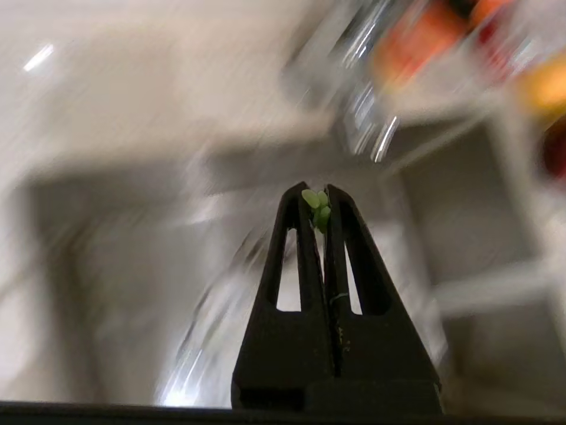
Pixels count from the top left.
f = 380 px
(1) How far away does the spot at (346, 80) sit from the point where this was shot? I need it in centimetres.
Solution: ~29 centimetres
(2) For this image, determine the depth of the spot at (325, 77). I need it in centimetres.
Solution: ~31 centimetres
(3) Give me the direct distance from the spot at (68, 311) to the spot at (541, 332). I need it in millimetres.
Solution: ~499 millimetres
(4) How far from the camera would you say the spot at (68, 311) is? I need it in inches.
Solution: ~11 inches
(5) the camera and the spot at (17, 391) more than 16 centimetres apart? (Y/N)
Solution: Y
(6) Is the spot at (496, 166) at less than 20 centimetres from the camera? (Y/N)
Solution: N
